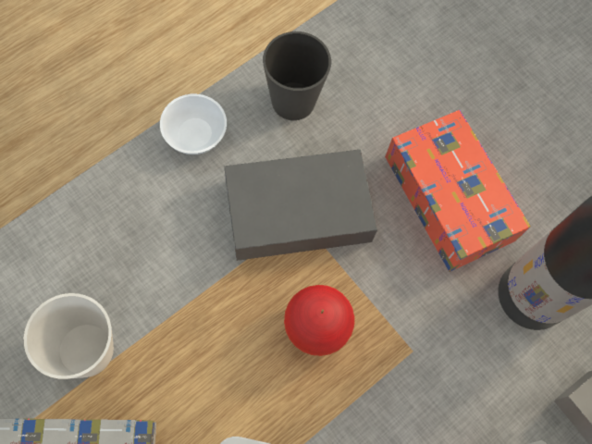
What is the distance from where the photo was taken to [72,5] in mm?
1899

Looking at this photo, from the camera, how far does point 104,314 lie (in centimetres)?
78.9

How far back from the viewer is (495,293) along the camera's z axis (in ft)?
2.973

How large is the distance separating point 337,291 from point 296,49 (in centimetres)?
31.7

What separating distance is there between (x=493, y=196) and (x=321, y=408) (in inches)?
12.85

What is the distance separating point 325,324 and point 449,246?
0.187m

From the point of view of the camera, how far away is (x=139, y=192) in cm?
92.9

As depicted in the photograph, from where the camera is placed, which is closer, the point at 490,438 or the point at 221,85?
the point at 490,438

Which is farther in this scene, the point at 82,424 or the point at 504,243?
the point at 504,243

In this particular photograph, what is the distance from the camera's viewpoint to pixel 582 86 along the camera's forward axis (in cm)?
101.5

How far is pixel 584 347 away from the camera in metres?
0.888

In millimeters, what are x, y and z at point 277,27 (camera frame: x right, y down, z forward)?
(-49, -506, 1907)

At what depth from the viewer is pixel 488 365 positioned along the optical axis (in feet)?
2.871

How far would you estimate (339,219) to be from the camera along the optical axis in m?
0.879

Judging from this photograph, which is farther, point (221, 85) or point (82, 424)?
point (221, 85)

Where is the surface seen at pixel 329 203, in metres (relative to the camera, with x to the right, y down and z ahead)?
(0.041, -0.023, 0.886)

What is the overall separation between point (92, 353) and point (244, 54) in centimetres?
118.1
